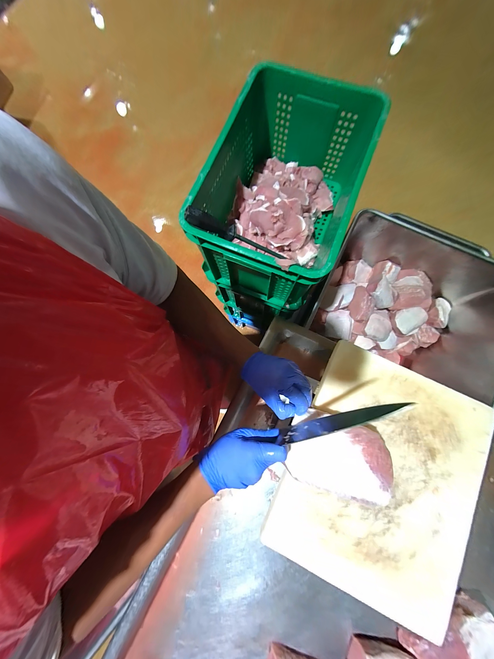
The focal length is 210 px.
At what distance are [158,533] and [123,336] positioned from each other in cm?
29.4

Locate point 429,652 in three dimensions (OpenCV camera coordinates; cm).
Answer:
(36.6, 65.0, 42.0)

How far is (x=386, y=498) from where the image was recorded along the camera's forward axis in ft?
1.033

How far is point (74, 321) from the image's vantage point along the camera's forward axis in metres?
0.138

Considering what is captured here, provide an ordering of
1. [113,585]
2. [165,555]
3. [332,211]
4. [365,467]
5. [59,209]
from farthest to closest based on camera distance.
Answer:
[332,211], [165,555], [365,467], [113,585], [59,209]

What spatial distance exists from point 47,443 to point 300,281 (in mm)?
456

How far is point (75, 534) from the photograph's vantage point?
0.161m

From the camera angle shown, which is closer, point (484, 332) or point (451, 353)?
point (484, 332)

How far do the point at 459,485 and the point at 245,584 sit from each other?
50.9 centimetres

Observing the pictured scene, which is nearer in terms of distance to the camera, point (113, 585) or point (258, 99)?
point (113, 585)

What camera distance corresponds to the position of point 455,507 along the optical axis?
35.7 cm

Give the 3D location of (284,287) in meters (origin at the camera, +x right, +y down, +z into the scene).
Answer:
(0.104, -0.116, 0.582)

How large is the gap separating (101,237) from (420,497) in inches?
23.57

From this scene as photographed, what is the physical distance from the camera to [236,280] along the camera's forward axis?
67.8cm

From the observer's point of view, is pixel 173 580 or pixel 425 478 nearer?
pixel 425 478

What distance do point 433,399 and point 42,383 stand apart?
550mm

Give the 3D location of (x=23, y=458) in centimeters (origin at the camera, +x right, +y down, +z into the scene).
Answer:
(-13.3, 7.7, 12.5)

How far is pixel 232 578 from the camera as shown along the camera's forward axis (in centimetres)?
48.9

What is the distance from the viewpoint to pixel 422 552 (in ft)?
1.127

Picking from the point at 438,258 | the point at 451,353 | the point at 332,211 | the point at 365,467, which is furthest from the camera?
the point at 451,353

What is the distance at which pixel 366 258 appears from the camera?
1089 mm

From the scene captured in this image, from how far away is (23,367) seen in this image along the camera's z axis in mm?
119

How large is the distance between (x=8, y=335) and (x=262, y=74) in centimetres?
81.8
